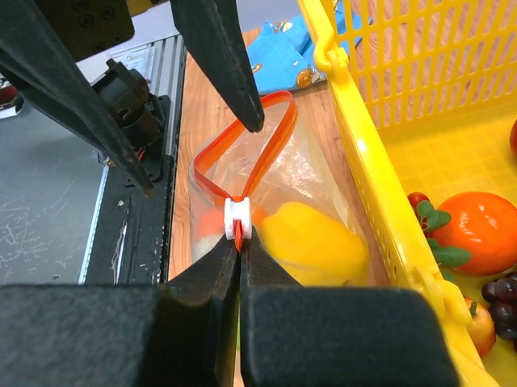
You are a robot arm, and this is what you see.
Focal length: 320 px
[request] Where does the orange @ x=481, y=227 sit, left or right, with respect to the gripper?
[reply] right
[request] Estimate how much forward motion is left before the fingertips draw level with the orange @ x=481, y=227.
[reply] 8.1 centimetres
